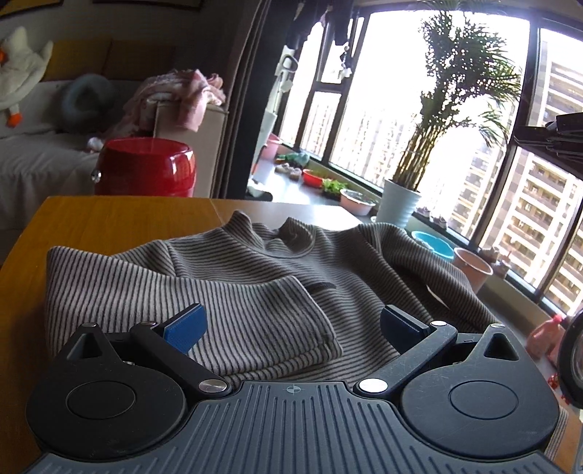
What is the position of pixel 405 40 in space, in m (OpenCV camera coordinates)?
(1.144, -2.045, 2.040)

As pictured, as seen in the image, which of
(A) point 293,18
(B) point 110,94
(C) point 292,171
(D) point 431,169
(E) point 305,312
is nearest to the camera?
(E) point 305,312

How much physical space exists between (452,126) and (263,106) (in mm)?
1381

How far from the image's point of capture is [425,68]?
171.6 cm

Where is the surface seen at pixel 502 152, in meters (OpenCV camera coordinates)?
(1.536, -0.644, 1.476)

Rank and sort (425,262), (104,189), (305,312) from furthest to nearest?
(104,189) → (425,262) → (305,312)

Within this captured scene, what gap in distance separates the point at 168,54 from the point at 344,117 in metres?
2.176

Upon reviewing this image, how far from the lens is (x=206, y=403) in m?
0.054

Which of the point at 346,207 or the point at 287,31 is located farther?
the point at 346,207

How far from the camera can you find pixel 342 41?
2.199 meters

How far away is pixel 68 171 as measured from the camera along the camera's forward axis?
0.614 m

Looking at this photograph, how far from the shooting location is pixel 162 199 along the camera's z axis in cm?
37.0

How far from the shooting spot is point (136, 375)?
0.194 ft

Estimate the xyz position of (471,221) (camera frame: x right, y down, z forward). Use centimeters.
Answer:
(139.9, -15.3, 179.7)

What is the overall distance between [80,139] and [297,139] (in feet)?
10.262

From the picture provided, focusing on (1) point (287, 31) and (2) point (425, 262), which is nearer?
(2) point (425, 262)

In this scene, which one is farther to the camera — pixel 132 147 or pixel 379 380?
pixel 132 147

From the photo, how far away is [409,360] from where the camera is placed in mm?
72

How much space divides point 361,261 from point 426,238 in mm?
1733

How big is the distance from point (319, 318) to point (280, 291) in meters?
0.038

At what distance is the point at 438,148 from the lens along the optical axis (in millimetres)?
1914

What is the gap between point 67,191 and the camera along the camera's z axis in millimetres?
628

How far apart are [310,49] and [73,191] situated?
3772mm
